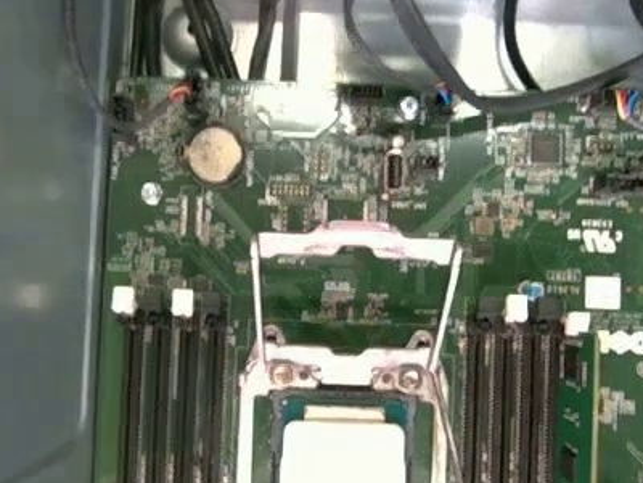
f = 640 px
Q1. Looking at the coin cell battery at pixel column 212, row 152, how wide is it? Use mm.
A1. 22 millimeters

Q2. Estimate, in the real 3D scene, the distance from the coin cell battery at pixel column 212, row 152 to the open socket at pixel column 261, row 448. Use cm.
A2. Looks like 10.9 centimeters.

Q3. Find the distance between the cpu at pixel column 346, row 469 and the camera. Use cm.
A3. I'd say 22.3 centimeters.

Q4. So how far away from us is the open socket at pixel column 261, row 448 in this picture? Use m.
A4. 0.231 meters.

